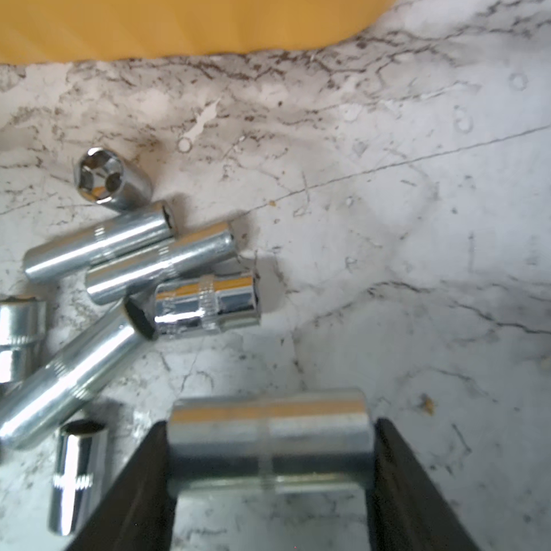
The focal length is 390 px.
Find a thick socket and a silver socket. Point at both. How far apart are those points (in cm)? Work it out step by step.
Thick socket: pixel (98, 353), depth: about 11.1 cm
Silver socket: pixel (133, 231), depth: about 12.2 cm
Offset across the image: about 3.3 cm
Depth offset = 12.2 - 11.1 = 1.1 cm
Straight-line distance = sqrt(offset across the image^2 + depth offset^2) = sqrt(3.3^2 + 1.1^2) = 3.5 cm
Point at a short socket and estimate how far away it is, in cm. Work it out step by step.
Pixel: (14, 317)
Edge pixels: (15, 298), (15, 382)
Size in the image = 382 - 298 = 84 px
True size: about 2.4 cm
Distance from the camera = focal length * true size / size in the image = 390 * 2.4 / 84 = 11.1 cm
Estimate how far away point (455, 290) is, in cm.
12.1
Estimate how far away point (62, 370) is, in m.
0.11
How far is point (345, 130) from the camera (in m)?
0.13
